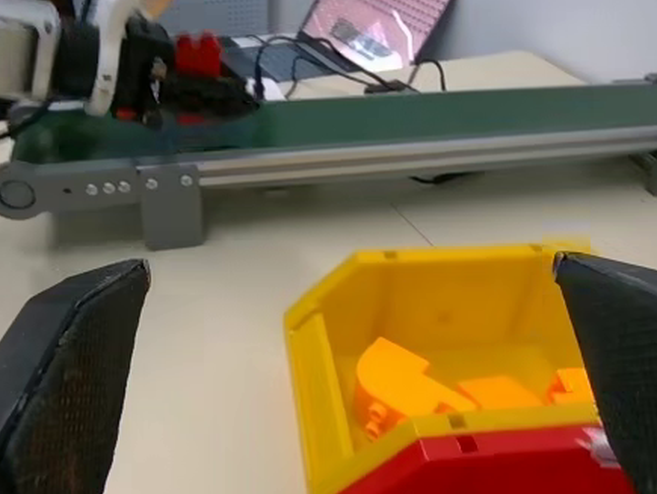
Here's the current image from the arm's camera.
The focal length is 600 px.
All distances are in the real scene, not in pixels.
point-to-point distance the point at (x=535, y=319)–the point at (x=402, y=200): 0.19 m
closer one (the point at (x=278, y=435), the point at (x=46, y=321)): the point at (x=46, y=321)
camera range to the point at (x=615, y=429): 0.09 m
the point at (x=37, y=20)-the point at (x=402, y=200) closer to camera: the point at (x=37, y=20)
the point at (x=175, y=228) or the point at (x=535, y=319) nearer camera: the point at (x=535, y=319)
